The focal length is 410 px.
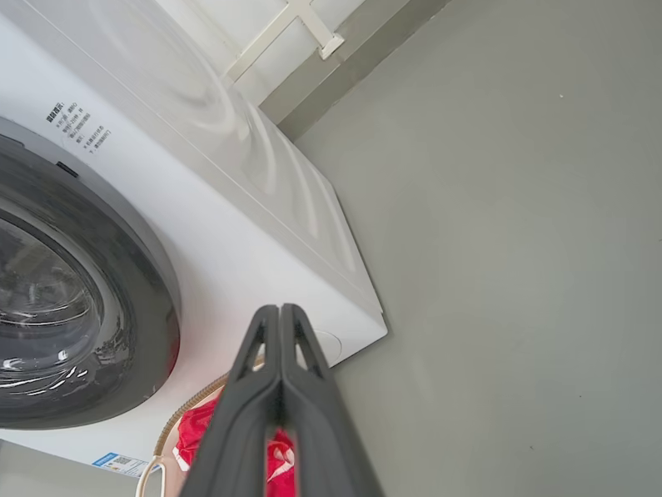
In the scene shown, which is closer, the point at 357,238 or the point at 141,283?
the point at 141,283

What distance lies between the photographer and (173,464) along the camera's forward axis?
559mm

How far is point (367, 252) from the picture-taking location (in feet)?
2.49

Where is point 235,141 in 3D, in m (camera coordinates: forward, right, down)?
(0.538, -0.126, -0.139)

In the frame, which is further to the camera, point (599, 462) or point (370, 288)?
point (370, 288)

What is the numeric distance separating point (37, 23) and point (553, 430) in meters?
0.60

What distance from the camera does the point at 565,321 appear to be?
490 mm

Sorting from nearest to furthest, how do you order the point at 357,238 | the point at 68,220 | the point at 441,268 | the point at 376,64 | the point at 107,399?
the point at 68,220, the point at 107,399, the point at 441,268, the point at 357,238, the point at 376,64

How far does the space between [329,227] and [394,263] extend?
126 mm

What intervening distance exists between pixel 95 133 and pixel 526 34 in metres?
0.79

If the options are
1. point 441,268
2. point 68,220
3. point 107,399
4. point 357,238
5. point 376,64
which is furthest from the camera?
point 376,64

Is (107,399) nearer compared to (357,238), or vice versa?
(107,399)

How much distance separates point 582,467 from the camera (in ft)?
1.31

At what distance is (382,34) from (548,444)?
3.341ft

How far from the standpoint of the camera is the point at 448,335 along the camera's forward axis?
22.35 inches

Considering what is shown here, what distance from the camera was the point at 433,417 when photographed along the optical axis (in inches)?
20.16

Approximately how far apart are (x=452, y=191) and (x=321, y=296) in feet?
1.07

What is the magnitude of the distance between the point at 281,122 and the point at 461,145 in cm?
59.9

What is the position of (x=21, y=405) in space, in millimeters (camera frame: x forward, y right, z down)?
(498, -435, 220)

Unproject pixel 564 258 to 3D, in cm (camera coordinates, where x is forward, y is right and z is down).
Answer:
(53.6, 27.7, 1.4)

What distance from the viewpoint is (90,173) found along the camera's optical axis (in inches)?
14.14

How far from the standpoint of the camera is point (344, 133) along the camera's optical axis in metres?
1.06

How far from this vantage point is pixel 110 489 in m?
0.83
